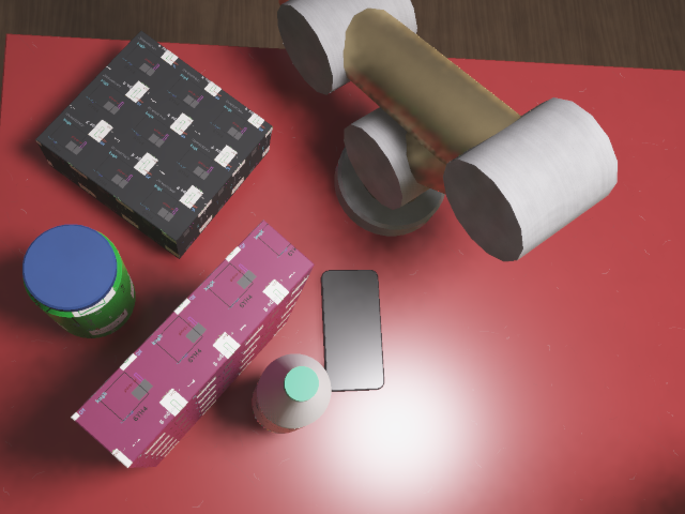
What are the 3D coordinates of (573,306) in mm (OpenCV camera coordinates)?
(290, 63, 962)

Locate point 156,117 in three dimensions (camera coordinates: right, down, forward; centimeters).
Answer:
(-20.4, -15.3, 86.0)

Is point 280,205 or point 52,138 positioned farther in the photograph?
point 280,205

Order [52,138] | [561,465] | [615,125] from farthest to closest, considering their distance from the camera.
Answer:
[615,125]
[561,465]
[52,138]

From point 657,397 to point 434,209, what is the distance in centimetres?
36.7

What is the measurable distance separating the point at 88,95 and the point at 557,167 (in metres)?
0.515

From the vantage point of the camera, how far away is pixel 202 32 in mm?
1810

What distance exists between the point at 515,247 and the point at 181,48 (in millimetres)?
534

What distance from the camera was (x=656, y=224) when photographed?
1.011 metres

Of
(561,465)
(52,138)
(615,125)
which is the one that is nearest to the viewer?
(52,138)

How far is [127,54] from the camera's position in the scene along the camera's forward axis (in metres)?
0.874

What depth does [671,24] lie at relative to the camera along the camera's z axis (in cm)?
202.9

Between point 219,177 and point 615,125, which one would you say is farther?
point 615,125

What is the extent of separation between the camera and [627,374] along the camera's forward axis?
3.119 feet

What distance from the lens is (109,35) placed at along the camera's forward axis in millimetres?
1772

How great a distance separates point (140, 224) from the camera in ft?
2.849

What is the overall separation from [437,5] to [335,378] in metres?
1.317

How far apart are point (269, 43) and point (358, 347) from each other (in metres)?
1.127

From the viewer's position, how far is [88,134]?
844 mm

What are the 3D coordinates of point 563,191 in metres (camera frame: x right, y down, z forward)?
(0.183, -0.055, 0.635)

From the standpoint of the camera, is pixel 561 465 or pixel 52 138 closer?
pixel 52 138

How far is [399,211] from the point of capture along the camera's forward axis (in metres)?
0.922

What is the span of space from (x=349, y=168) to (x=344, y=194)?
1.29 inches
